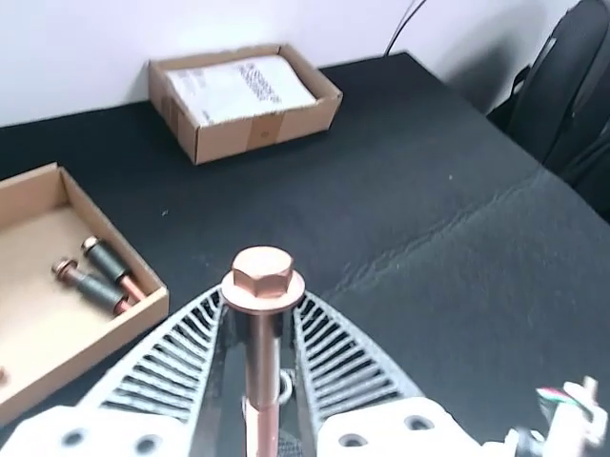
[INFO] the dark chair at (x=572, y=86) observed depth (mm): 773
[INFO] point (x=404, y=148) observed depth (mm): 583
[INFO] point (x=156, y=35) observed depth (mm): 453
